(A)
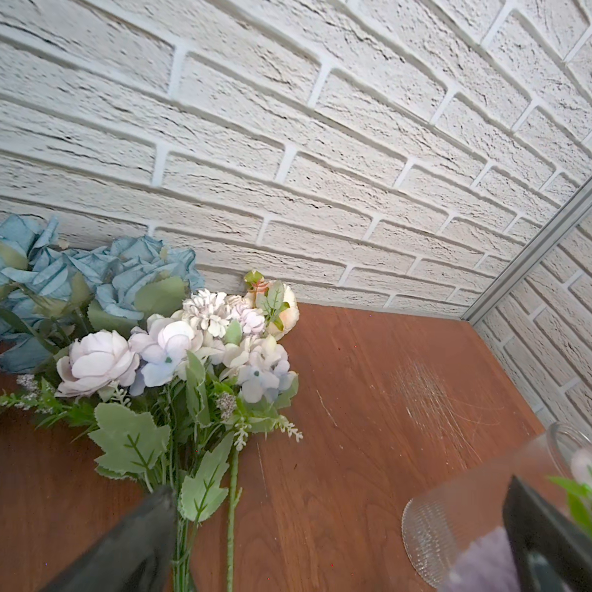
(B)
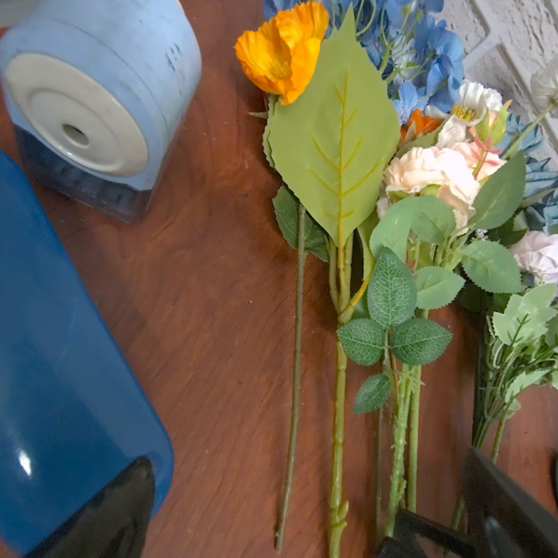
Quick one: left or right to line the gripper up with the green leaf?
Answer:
right
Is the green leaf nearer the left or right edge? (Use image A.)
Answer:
left
